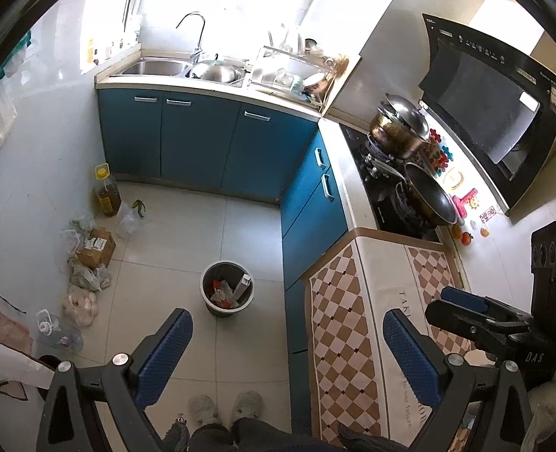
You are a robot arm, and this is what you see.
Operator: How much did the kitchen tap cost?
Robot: I can't tell the tap's price from a photo.
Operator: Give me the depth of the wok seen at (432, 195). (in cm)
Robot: 79.9 centimetres
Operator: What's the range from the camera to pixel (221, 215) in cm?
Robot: 147.9 centimetres
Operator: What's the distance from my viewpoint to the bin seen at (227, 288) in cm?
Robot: 108.8 centimetres
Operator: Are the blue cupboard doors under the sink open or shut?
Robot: They're shut.
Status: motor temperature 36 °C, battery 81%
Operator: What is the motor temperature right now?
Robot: The motor temperature is 36 °C.
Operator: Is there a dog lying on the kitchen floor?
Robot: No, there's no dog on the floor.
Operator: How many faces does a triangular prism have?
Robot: Five faces
